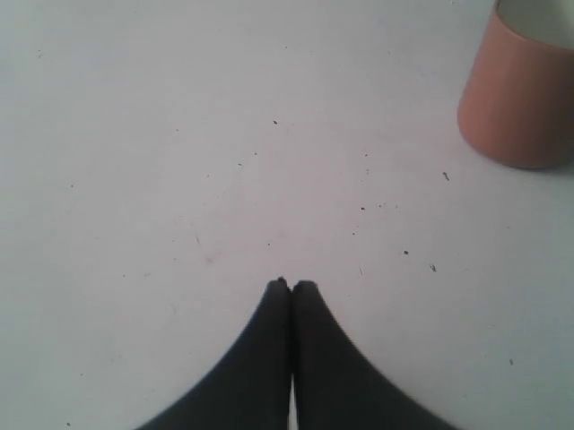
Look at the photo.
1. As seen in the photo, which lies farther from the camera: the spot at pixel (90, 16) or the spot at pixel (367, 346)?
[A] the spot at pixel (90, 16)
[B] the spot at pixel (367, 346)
[A] the spot at pixel (90, 16)
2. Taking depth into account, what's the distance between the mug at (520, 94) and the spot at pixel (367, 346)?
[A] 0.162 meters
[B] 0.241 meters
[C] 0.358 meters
[A] 0.162 meters
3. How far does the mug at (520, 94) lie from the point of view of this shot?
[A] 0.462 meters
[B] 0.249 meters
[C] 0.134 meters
[B] 0.249 meters
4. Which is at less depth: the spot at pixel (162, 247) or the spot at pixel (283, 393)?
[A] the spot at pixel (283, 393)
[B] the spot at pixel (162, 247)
[A] the spot at pixel (283, 393)
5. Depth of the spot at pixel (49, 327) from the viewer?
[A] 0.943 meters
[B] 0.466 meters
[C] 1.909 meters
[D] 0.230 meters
[D] 0.230 meters
